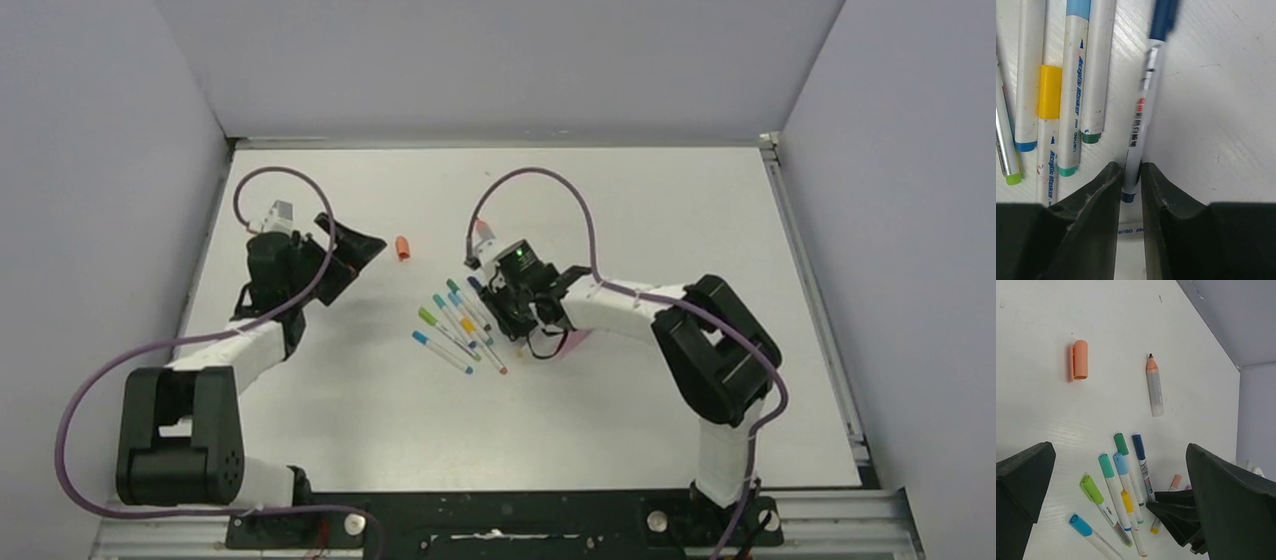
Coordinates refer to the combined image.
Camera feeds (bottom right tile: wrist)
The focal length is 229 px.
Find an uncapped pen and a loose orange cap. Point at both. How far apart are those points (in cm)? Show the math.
Uncapped pen: pixel (1154, 385), depth ~ 37.1 cm
Loose orange cap: pixel (1079, 360), depth ~ 24.3 cm
Difference in the image plane ~ 9.6 cm
Depth difference = 37.1 - 24.3 = 12.8 cm
Straight-line distance = sqrt(difference in the image plane**2 + depth difference**2) = sqrt(9.6**2 + 12.8**2) = 16.0 cm
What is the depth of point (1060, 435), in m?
0.246
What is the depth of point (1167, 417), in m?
0.426
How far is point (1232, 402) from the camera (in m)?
0.769
